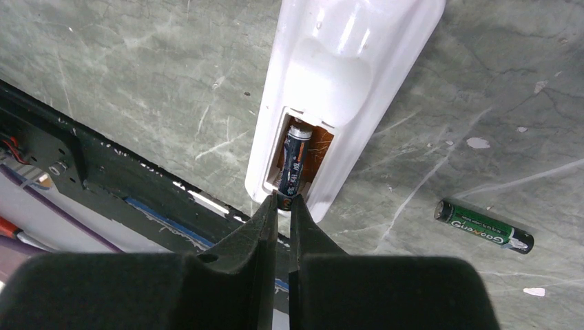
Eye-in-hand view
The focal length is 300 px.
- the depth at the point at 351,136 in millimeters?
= 120
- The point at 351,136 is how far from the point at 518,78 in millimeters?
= 60
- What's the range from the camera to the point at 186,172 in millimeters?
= 213
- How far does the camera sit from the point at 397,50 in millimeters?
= 95
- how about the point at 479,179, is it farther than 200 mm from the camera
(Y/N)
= N
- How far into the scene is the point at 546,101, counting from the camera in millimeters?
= 103
